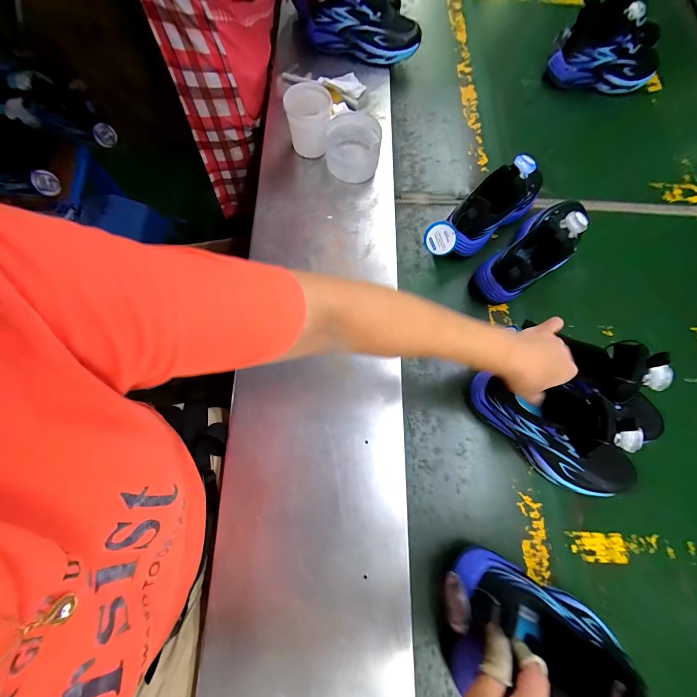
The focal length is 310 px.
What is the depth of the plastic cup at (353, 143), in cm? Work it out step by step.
Edges: (353, 111), (353, 184)
Real size: about 12.7 cm
Size in the image = 184 - 111 = 73 px
Distance = focal length * real size / size in the image = 310 * 12.7 / 73 = 53.9 cm
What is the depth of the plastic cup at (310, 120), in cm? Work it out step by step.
Edges: (302, 82), (320, 157)
Real size: about 13.4 cm
Size in the image = sqrt((320 - 302)^2 + (157 - 82)^2) = 77 px
Distance = focal length * real size / size in the image = 310 * 13.4 / 77 = 53.9 cm
